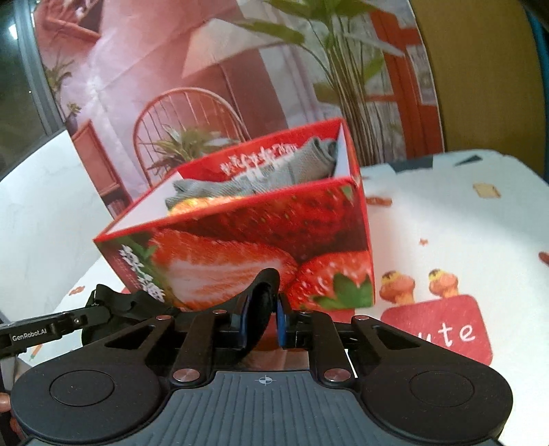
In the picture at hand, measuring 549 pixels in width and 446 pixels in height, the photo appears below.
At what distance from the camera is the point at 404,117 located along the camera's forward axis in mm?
498

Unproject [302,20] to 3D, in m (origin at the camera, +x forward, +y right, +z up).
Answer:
(0.430, 0.094, 0.509)

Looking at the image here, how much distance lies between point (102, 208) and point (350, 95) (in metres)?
1.19

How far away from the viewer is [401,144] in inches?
21.17

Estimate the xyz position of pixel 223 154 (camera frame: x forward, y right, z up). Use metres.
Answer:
(0.410, -0.064, 0.140)

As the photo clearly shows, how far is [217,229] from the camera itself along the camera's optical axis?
20.6 cm

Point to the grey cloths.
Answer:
[262, 182]

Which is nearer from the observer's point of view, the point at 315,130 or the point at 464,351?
the point at 464,351

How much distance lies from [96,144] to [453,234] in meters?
1.10

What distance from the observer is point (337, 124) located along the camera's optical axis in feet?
1.09

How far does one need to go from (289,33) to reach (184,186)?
1.454ft

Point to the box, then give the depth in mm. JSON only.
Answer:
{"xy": [261, 240], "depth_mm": 201}

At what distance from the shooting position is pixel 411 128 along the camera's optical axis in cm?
50.6

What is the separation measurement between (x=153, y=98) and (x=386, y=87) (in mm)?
650

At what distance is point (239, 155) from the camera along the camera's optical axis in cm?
40.4

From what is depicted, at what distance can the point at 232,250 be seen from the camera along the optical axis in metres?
0.22

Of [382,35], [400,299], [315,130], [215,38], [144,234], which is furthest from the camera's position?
[215,38]

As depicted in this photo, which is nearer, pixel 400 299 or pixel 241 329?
pixel 241 329

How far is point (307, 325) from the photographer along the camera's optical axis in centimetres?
9.2
